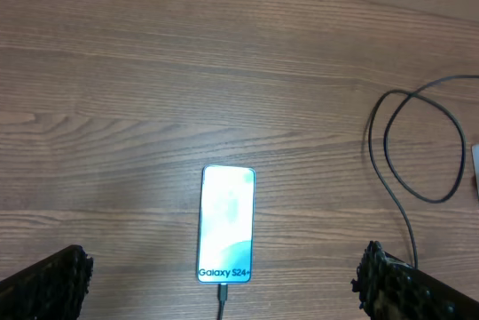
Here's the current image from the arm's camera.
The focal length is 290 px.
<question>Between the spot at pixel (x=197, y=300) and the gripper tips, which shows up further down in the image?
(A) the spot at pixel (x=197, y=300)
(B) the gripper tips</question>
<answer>(A) the spot at pixel (x=197, y=300)</answer>
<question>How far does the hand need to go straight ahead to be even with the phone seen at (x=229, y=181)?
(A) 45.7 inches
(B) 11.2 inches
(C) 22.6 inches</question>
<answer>(B) 11.2 inches</answer>
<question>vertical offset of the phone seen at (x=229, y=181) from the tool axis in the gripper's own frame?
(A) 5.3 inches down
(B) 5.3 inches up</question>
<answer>(A) 5.3 inches down</answer>
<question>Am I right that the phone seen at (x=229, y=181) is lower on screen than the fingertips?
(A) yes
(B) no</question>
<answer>(B) no</answer>
